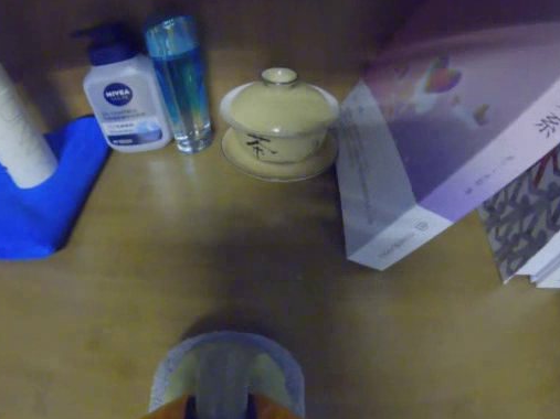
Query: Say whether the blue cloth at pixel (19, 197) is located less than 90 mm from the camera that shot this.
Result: Nope
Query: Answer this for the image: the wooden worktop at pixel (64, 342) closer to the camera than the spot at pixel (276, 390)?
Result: Nope
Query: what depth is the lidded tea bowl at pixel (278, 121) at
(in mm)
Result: 219 mm, roughly.
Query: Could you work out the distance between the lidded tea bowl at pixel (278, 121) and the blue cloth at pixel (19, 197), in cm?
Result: Roughly 21.2 cm.
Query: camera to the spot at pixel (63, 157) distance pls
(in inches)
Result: It's about 10.5 in away.
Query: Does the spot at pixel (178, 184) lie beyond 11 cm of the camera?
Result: Yep
